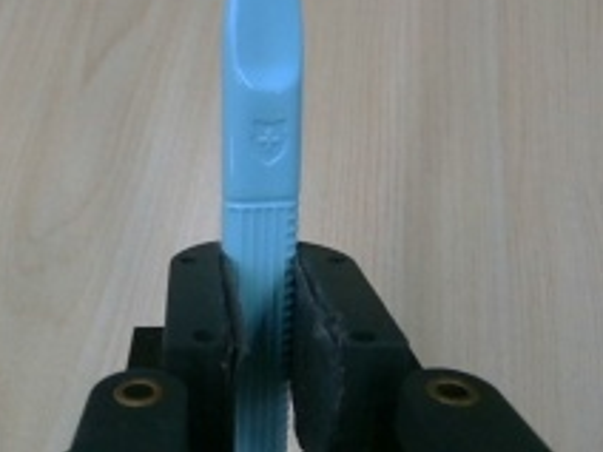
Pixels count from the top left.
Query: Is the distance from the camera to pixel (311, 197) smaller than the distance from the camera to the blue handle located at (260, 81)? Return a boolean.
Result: false
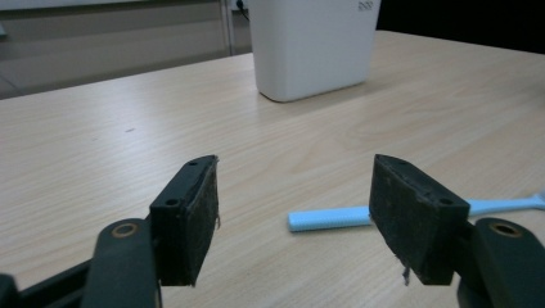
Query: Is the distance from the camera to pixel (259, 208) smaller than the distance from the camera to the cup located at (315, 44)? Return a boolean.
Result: true
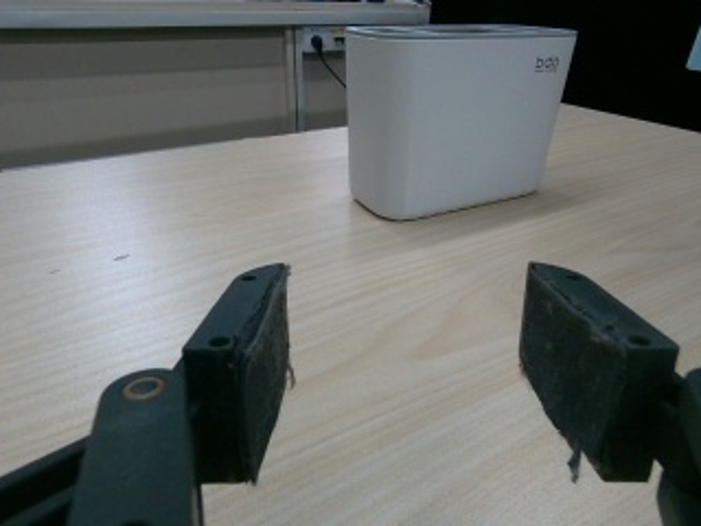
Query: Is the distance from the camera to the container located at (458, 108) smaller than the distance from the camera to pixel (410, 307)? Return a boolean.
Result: false
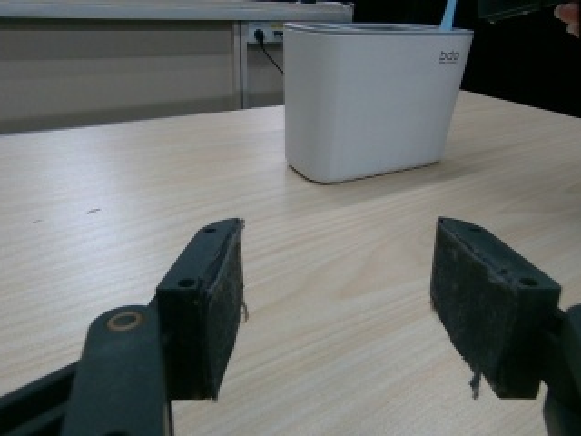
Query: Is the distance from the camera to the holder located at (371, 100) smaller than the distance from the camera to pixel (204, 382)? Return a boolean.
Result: false
